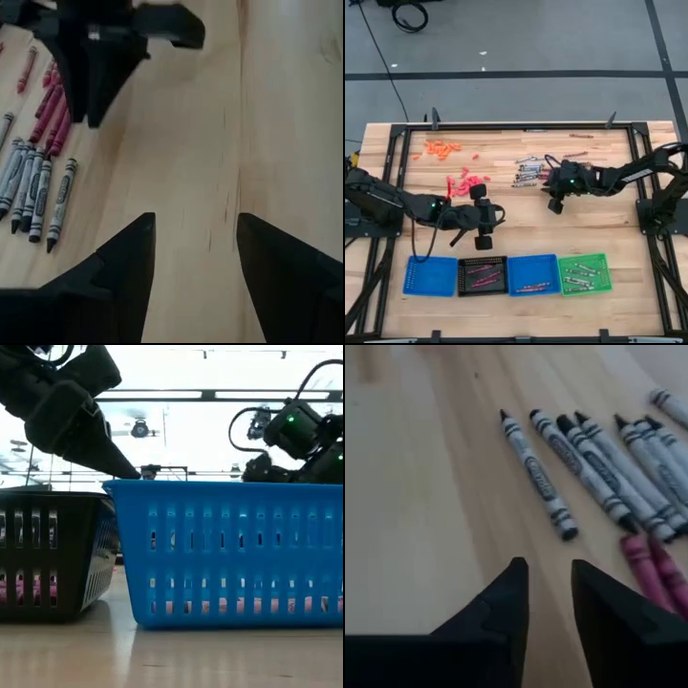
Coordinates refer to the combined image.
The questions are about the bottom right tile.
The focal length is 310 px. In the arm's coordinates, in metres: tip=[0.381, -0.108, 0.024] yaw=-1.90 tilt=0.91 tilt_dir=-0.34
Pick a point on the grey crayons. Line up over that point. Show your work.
Grey crayons: at (598, 469)
Spot straight below the gripper: (547, 596)
Error right in the image: about 0.029 m
Error up in the image: about 0.064 m
Image right, in the arm's axes = (cos(yaw), sin(yaw)) = (cos(-1.90), sin(-1.90)) = (-0.323, -0.946)
Image up, in the arm's axes = (-sin(yaw), cos(yaw)) = (0.946, -0.323)
Move = error right * image right + error up * image up = 0.029 * (-0.323, -0.946) + 0.064 * (0.946, -0.323) = (0.051, -0.048) m
Goal = tip + move = (0.381, -0.108) + (0.051, -0.048) = (0.432, -0.156) m
Length of the move = sqrt(0.051^2 + (-0.048)^2) = 0.070 m
Already lined up (within 0.02 m)? 0.070 >= 0.02, so no
